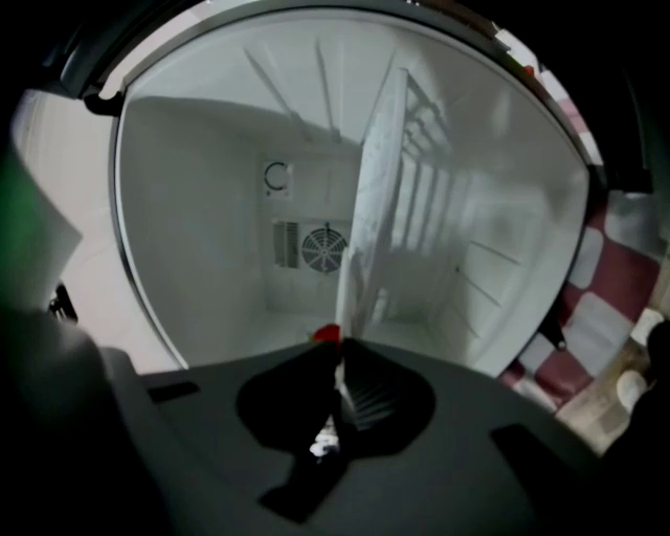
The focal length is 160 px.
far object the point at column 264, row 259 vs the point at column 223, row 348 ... the point at column 264, row 259
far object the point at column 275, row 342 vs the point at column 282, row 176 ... the point at column 275, row 342
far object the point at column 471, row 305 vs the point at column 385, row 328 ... the point at column 385, row 328
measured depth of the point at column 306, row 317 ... 13.4in
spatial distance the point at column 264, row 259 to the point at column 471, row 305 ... 14.9in
